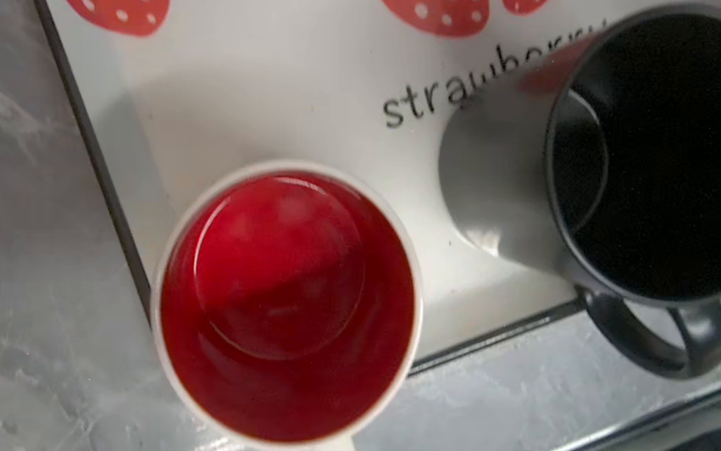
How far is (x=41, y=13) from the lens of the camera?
21.7cm

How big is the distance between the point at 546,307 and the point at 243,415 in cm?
15.0

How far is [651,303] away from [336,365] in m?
0.112

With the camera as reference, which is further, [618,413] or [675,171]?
[618,413]

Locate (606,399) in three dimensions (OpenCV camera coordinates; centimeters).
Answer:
(11.8, 8.0, 28.9)

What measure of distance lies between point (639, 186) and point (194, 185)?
18.5cm

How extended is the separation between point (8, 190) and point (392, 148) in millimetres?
168

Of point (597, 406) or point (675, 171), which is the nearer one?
point (675, 171)

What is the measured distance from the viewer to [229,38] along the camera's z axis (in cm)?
24.0

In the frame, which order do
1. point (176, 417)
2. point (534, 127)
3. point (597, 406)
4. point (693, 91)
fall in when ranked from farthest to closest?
point (597, 406)
point (176, 417)
point (693, 91)
point (534, 127)

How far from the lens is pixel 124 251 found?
0.243 metres

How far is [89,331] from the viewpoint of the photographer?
24.3 centimetres

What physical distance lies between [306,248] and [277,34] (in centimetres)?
8.7

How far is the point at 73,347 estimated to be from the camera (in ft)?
0.795

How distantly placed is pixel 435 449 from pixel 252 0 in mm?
210

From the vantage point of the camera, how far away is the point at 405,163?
0.258m

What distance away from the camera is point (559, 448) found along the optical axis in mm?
288

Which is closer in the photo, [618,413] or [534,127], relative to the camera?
[534,127]

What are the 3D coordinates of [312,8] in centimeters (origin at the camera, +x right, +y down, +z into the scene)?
(-2.2, -8.7, 24.5)

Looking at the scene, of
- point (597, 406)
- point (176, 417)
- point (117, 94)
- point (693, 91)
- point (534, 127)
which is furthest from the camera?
point (597, 406)

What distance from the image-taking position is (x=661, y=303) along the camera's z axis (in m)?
0.174

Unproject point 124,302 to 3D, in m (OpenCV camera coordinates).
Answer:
(-0.107, 0.032, 0.245)

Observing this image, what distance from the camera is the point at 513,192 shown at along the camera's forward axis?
0.616ft
